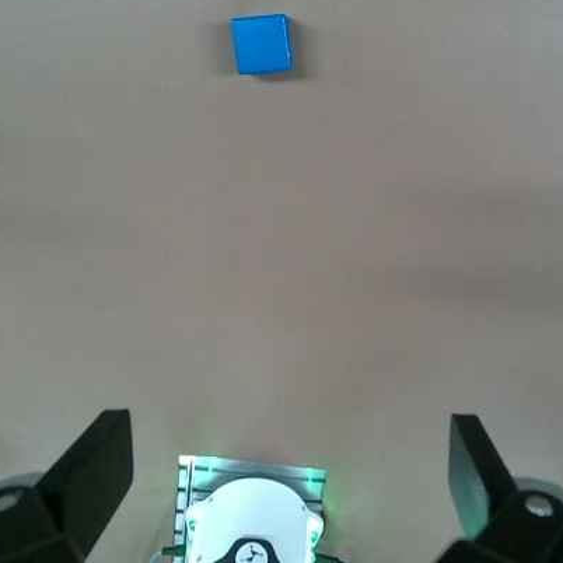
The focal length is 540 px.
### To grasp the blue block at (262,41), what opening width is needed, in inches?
2.0in

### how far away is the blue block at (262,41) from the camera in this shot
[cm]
49.4cm

